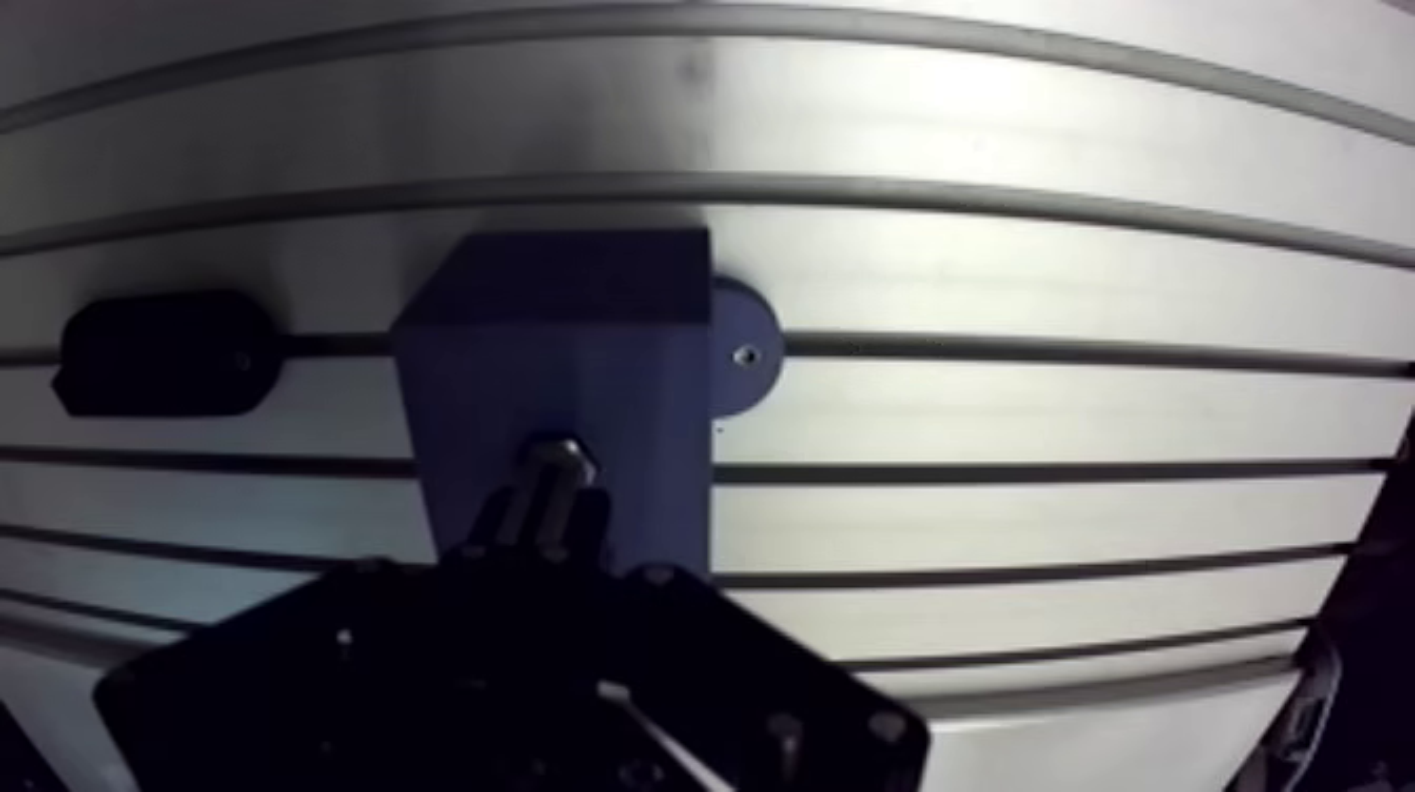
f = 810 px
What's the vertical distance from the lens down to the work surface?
It's 23.0 centimeters up.
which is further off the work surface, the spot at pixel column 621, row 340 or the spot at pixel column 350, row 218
The spot at pixel column 621, row 340 is higher.
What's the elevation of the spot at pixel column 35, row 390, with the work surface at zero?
Its height is 0.0 centimeters.
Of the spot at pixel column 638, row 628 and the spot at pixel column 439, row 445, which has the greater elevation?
The spot at pixel column 638, row 628 is higher.
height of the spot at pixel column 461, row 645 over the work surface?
Its height is 15.4 centimeters.
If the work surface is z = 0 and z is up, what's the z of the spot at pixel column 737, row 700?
It's 15.9 centimeters up.
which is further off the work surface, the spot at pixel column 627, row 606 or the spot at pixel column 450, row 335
It's the spot at pixel column 627, row 606.
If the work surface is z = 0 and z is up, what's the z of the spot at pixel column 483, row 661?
It's 15.7 centimeters up.
